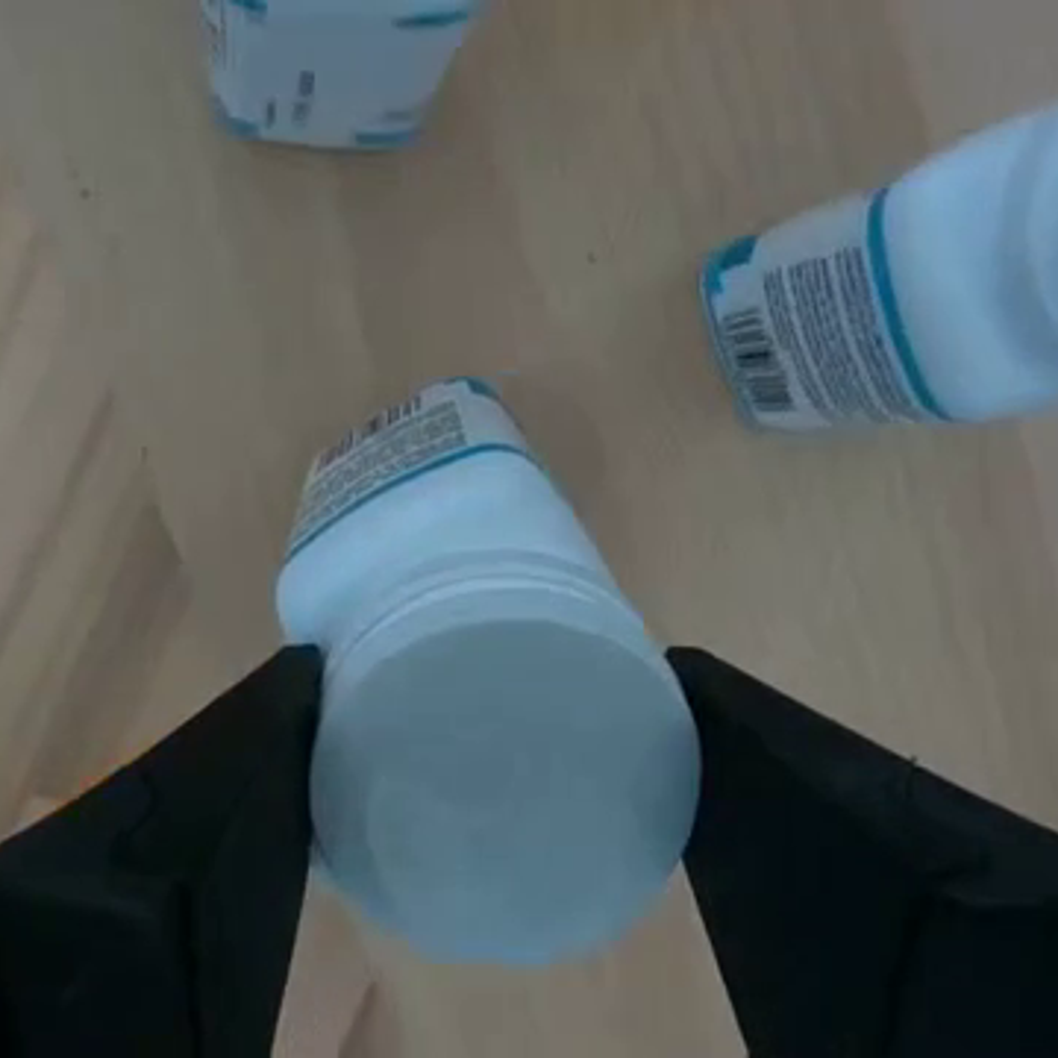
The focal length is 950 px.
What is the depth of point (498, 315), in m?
0.18
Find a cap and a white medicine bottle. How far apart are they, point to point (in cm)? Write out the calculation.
Cap: pixel (327, 747), depth ≈ 8.9 cm
White medicine bottle: pixel (483, 739), depth ≈ 8.8 cm
Difference in the image plane ≈ 1.5 cm
Depth difference = 8.9 - 8.8 = 0.1 cm
Total distance = √(difference in the image plane² + depth difference²) = √(1.5² + 0.1²) = 1.5 cm
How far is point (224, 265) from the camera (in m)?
0.17
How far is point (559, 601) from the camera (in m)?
0.09
